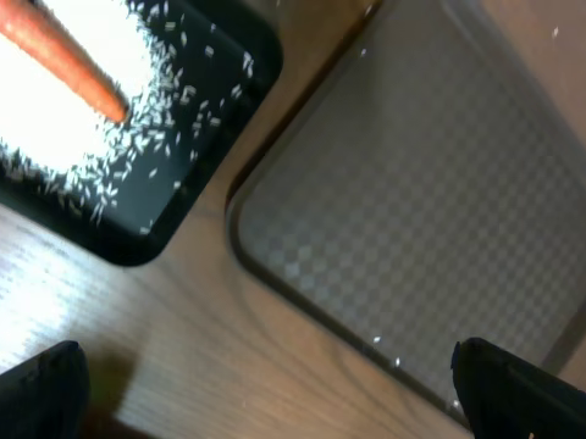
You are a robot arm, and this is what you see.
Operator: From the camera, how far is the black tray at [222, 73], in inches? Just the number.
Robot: 11.3
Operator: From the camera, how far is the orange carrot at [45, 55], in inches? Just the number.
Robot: 8.9
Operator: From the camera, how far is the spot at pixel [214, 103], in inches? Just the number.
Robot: 11.3
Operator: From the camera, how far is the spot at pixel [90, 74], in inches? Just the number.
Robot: 9.5
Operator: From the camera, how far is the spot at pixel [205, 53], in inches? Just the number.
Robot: 11.1
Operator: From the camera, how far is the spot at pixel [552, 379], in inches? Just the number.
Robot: 2.9
